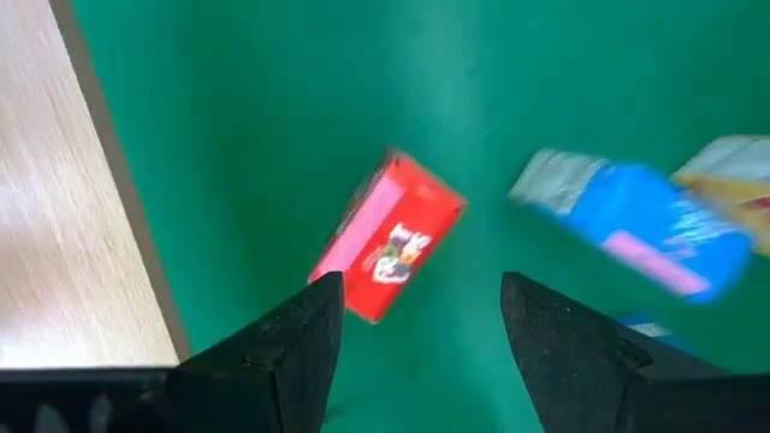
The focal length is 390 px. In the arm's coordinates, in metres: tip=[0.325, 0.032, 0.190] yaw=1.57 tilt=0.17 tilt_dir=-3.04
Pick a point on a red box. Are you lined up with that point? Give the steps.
Red box: pixel (404, 209)
Going straight down, the gripper lands at: (414, 235)
Offset right in the image: about -0.005 m
Offset up in the image: about 0.012 m
Image right, in the arm's axes = (cos(yaw), sin(yaw)) = (cos(1.57), sin(1.57)) = (0.001, 1.000)
Image up, in the arm's axes = (-sin(yaw), cos(yaw)) = (-1.000, 0.001)
Move = offset right * image right + offset up * image up = -0.005 * (0.001, 1.000) + 0.012 * (-1.000, 0.001) = (-0.012, -0.005) m
Goal = tip + move = (0.325, 0.032) + (-0.012, -0.005) = (0.313, 0.027) m
Distance to move = sqrt((-0.012)^2 + (-0.005)^2) = 0.013 m
Lined up (within 0.02 m)? 0.013 < 0.02, so yes
